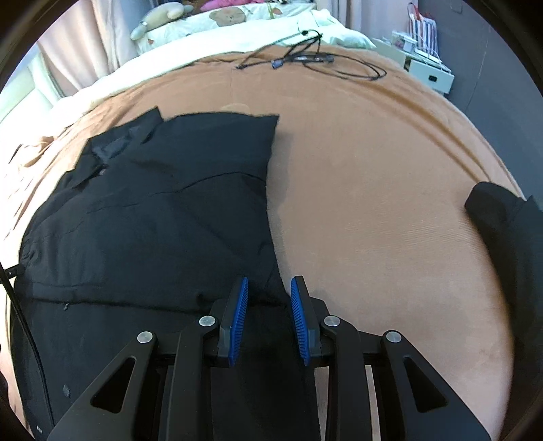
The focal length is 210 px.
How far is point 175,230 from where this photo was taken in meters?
0.16

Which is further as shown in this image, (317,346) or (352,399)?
(317,346)

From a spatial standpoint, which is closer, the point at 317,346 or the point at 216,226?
the point at 317,346

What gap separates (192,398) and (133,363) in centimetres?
3.1

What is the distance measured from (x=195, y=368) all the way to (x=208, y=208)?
0.422ft

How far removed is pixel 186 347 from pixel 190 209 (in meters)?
0.12

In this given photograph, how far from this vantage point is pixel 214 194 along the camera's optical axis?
168 millimetres

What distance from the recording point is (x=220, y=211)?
163mm

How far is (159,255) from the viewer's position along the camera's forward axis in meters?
0.15

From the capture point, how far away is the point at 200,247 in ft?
0.49

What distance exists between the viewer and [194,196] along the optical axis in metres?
0.17

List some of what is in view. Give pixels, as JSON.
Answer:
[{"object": "white box", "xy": [431, 74]}, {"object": "jacket", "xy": [152, 203]}]

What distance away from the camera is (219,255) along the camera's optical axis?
14.8 cm

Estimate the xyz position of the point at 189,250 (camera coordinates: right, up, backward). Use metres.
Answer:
(-0.059, -0.015, -0.150)

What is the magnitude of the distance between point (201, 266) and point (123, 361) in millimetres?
97

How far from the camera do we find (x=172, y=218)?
0.16m

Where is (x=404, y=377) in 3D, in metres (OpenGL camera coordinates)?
(0.044, -0.048, -0.045)
